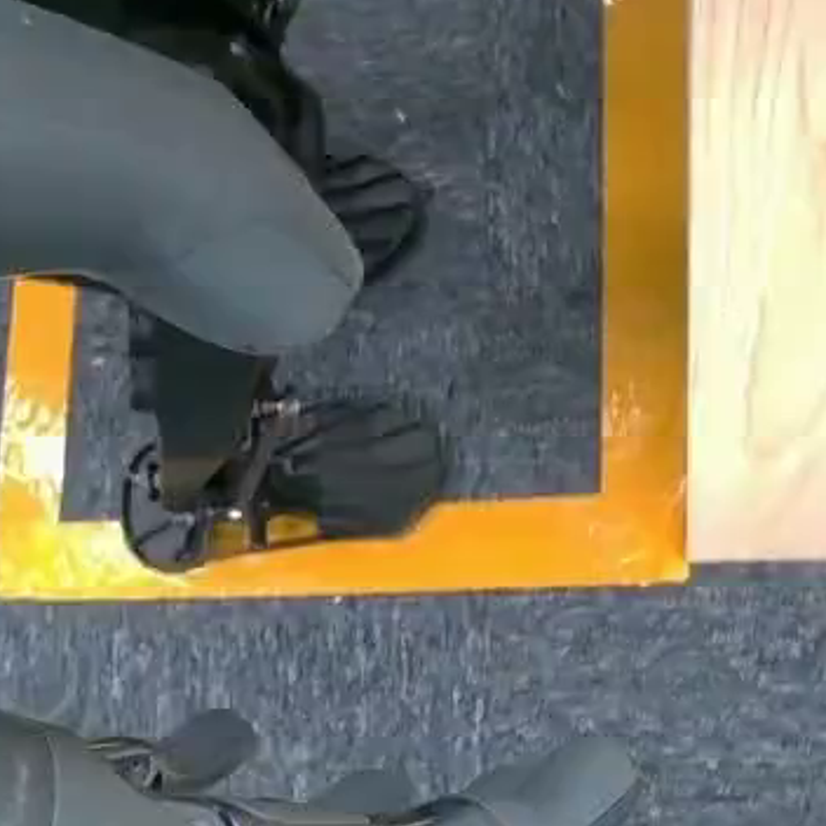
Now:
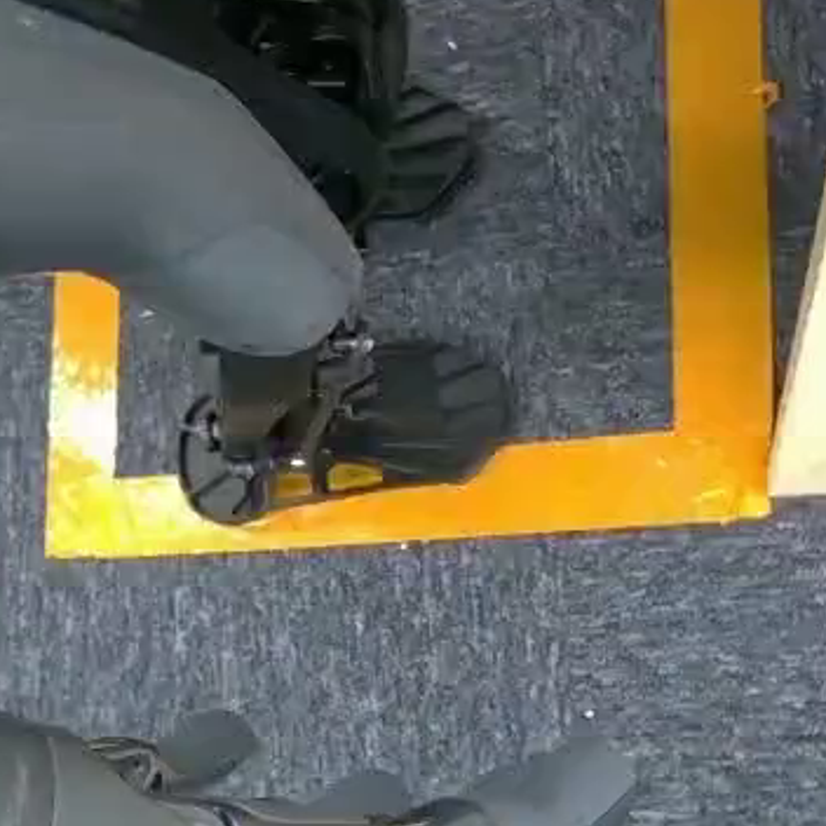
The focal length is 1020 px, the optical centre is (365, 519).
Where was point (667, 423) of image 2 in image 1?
[594, 488]
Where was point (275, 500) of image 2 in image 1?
[214, 550]
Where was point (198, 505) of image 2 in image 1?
[139, 552]
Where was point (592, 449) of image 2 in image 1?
[522, 510]
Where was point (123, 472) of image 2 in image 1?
[68, 516]
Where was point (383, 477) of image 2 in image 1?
[320, 530]
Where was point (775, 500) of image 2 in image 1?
[693, 566]
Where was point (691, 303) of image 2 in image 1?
[619, 374]
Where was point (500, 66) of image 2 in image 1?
[446, 139]
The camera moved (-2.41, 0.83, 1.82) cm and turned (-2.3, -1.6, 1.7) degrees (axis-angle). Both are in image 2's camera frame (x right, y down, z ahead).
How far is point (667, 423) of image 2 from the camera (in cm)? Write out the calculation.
Same point in image 1: (594, 488)
Lens distortion: small
With the camera's turn undone = (594, 488) rotated by (2.3, 1.6, -1.7) degrees = (623, 439)
Disparity in x = 623 - 667 = -44 px
Pixels from centre = 623 - 365 = 258 px
Depth = (focal length * move right - pixels from centre * move ahead) / disparity = (1020 * (-2.41) - 258 * 1.82) / (-44) = (-2458.2 - 469.56) / (-44) = -2927.76 / (-44) = 66.5 cm
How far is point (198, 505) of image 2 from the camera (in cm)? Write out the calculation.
Same point in image 1: (139, 552)
Lens distortion: small
With the camera's turn undone = (139, 552) rotated by (2.3, 1.6, -1.7) degrees = (169, 517)
Disparity in x = 169 - 198 = -29 px
Pixels from centre = 169 - 365 = -196 px
Depth = (focal length * move right - pixels from centre * move ahead) / disparity = (1020 * (-2.41) - (-196) * 1.82) / (-29) = (-2458.2 - (-356.72)) / (-29) = -2101.48 / (-29) = 72.5 cm
